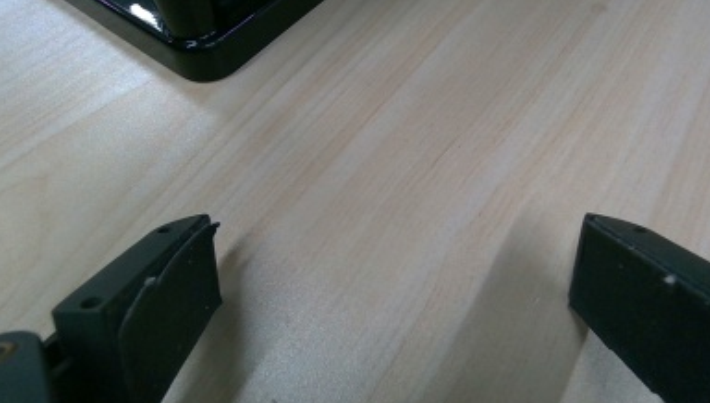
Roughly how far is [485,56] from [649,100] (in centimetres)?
5.5

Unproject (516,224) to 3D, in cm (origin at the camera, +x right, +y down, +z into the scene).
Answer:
(4.4, 0.6, 11.0)

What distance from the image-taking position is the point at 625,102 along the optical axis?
0.131m

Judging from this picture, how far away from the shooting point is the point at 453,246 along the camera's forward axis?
0.349ft

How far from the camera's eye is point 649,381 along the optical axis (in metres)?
0.069

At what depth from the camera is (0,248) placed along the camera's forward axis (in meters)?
0.104

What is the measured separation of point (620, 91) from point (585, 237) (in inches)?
3.14

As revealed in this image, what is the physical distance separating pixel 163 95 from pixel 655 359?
14.3 centimetres

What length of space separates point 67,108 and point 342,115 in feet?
0.286

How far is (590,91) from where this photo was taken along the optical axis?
0.437ft

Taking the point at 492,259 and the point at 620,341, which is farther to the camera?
the point at 492,259

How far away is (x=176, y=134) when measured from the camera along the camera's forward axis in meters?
0.122

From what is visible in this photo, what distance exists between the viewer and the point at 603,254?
77 millimetres

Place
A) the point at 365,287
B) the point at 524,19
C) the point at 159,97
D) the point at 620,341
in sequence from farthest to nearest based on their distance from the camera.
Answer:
the point at 524,19, the point at 159,97, the point at 365,287, the point at 620,341

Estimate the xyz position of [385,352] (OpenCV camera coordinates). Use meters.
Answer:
(0.007, 0.035, 0.093)

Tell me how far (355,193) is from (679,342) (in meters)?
0.076

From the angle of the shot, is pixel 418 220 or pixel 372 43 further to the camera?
pixel 372 43

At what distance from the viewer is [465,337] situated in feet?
0.313

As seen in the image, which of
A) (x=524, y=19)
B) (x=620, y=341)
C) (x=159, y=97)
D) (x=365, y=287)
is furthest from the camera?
(x=524, y=19)

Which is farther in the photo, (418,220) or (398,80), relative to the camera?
(398,80)

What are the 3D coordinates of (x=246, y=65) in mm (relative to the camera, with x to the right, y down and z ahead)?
(-37, -46, 136)

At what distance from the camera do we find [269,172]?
0.116 metres

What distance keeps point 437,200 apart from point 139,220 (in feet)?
0.268
